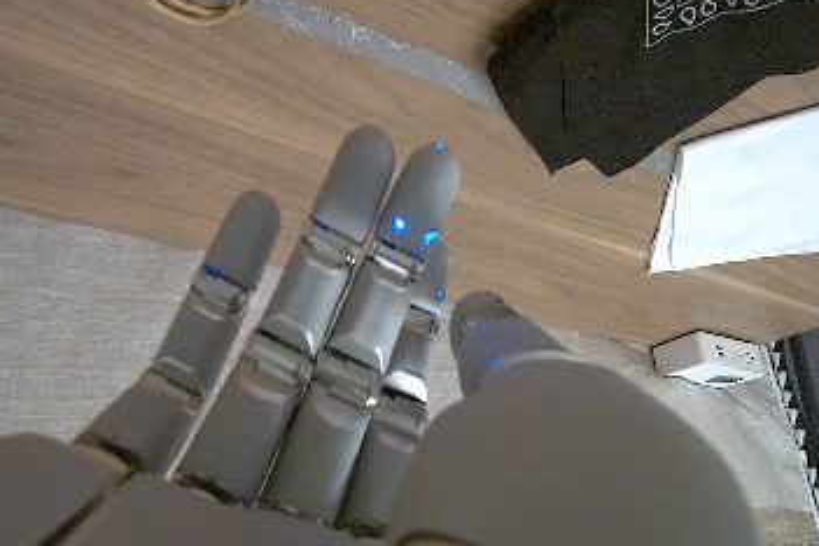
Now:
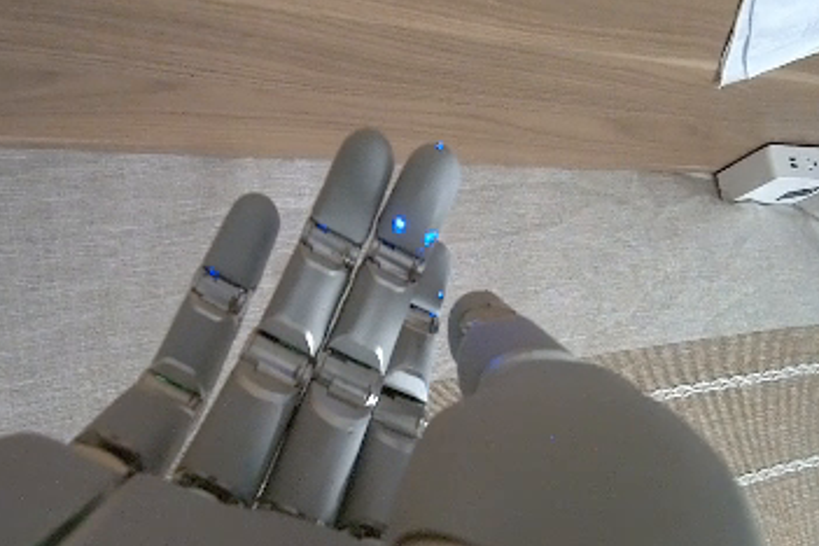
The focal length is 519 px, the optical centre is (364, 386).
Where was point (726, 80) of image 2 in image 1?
[655, 269]
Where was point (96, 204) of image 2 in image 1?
[36, 266]
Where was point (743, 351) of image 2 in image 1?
hidden
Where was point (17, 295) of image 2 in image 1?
out of view
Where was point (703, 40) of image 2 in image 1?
[632, 232]
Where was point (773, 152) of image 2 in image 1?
[702, 339]
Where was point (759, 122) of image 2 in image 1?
[688, 310]
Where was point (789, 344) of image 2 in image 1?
hidden
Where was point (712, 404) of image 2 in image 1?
out of view
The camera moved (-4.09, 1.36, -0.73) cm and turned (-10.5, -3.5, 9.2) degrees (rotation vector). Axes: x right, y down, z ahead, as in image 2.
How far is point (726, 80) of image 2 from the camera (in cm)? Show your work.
Same point in image 1: (655, 269)
Lens distortion: small, but non-square pixels can throw off triangulation
Depth by eye: about 50.6 cm
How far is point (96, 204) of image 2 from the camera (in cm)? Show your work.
Same point in image 1: (36, 266)
Lens distortion: small, but non-square pixels can throw off triangulation
Depth by eye: about 45.0 cm
